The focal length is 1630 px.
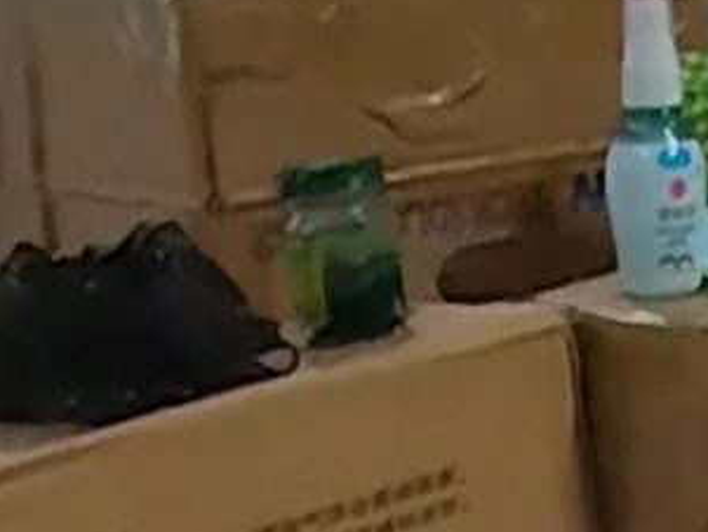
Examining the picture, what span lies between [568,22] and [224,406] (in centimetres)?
42.6

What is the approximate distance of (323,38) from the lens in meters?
0.832

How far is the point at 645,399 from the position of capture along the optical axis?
2.016ft

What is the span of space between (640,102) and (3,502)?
301 millimetres

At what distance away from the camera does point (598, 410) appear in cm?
63.3

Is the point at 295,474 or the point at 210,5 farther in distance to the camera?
the point at 210,5

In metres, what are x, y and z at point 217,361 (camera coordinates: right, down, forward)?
(-0.050, 0.035, 0.599)

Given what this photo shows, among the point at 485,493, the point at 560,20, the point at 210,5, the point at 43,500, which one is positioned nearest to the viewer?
the point at 43,500

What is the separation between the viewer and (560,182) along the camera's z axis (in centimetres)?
88.0

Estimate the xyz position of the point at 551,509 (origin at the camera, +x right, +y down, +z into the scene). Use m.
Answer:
(0.077, 0.095, 0.631)

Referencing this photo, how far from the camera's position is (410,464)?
0.601 meters

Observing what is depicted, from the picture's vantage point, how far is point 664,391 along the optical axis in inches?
23.88

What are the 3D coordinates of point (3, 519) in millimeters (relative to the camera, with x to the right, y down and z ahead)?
(-103, 75, 487)

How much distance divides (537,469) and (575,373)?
0.041m

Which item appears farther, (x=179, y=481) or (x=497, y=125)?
(x=497, y=125)

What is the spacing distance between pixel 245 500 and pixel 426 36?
37.9 cm

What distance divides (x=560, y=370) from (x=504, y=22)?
1.000 ft

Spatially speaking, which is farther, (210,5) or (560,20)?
(560,20)

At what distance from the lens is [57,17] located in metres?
1.088

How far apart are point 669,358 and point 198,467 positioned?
18.4 centimetres

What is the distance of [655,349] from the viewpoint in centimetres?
61.3

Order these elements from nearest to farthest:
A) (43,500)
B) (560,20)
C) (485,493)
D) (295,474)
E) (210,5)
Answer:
1. (43,500)
2. (295,474)
3. (485,493)
4. (210,5)
5. (560,20)

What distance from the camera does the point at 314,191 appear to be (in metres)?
0.619
